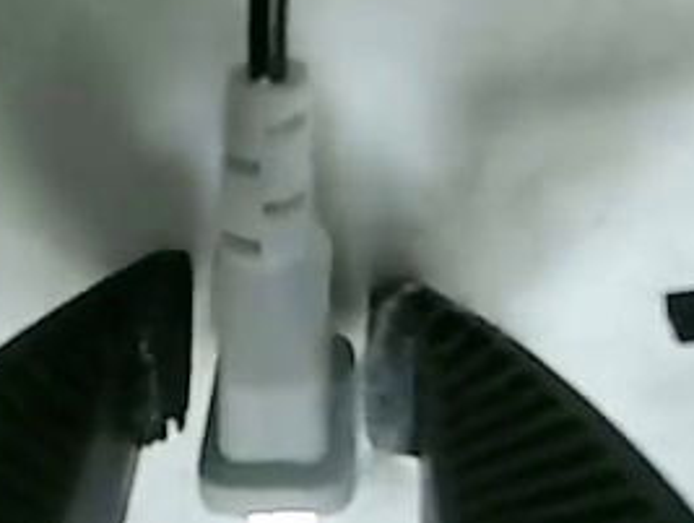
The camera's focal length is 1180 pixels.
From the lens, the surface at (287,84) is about 11.0 centimetres away.
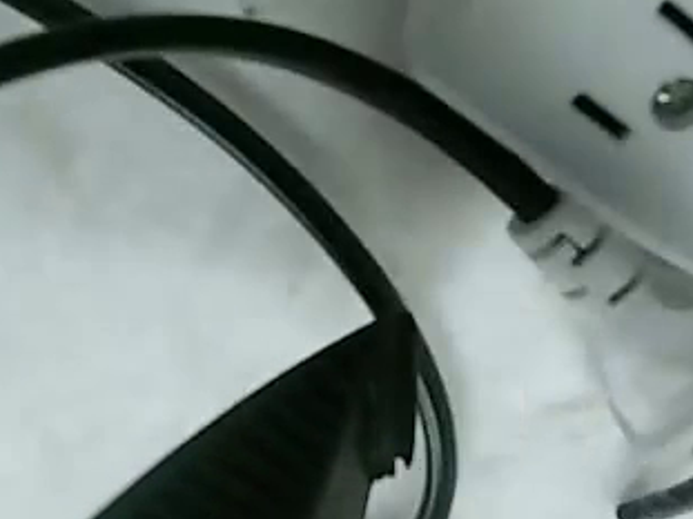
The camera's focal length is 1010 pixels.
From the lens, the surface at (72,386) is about 14.5 centimetres away.
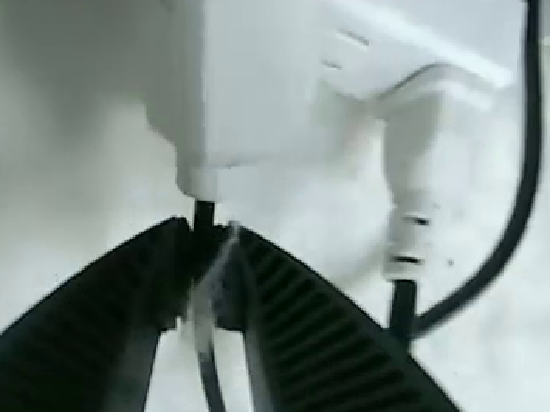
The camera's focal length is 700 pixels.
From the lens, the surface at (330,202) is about 16.4 centimetres away.
